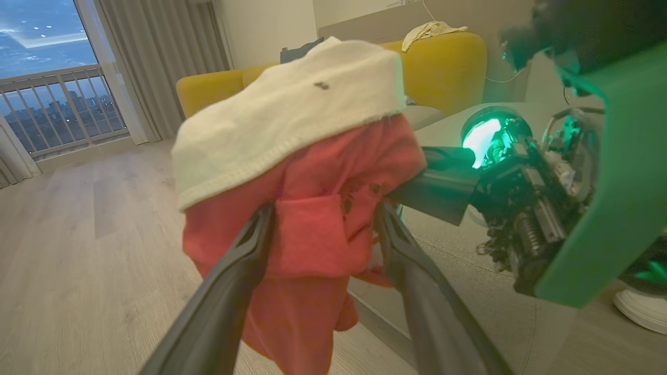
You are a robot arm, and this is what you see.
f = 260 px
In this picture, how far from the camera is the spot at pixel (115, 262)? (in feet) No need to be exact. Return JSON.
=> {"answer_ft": 3}
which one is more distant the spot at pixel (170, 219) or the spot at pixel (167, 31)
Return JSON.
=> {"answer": "spot at pixel (167, 31)"}
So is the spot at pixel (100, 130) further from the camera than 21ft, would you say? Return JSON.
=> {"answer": false}
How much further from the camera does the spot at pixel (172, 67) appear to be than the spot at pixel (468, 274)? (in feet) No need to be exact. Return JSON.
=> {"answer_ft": 9}
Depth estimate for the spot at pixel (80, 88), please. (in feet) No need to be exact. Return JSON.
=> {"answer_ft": 9}
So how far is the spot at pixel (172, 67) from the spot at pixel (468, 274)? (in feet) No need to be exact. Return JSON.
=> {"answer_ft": 13}
